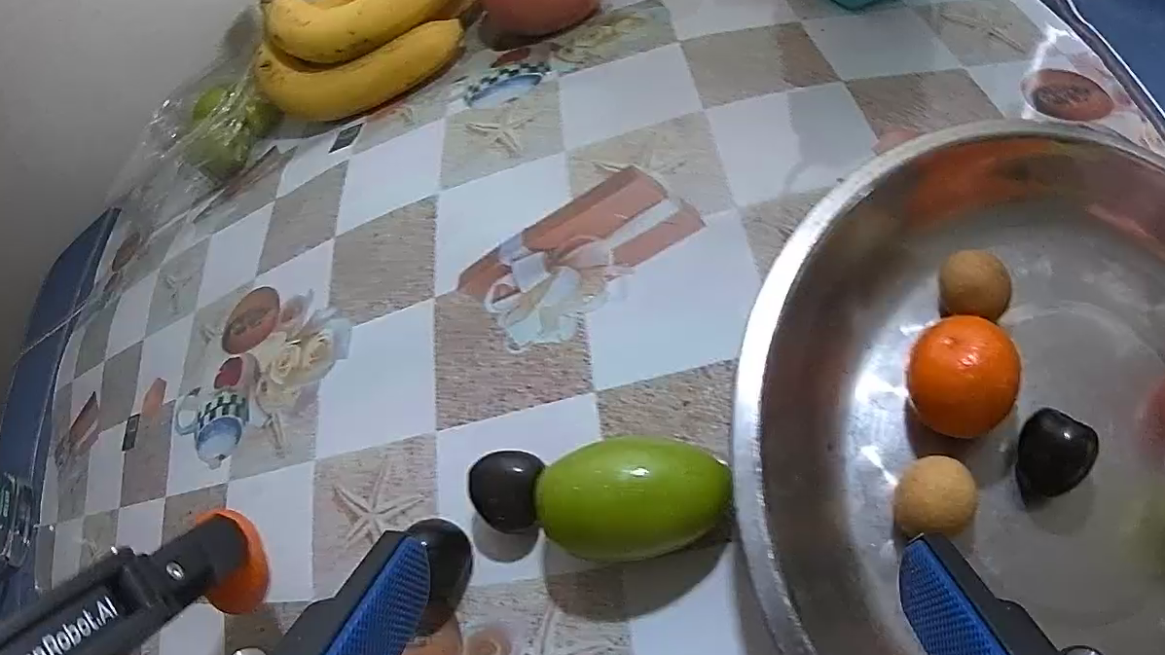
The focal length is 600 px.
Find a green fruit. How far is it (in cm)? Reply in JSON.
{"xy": [616, 499], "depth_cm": 16.1}
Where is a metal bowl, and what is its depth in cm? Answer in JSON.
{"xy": [1130, 262], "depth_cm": 17.8}
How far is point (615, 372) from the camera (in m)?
0.21
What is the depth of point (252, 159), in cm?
35.6
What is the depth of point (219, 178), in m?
0.35
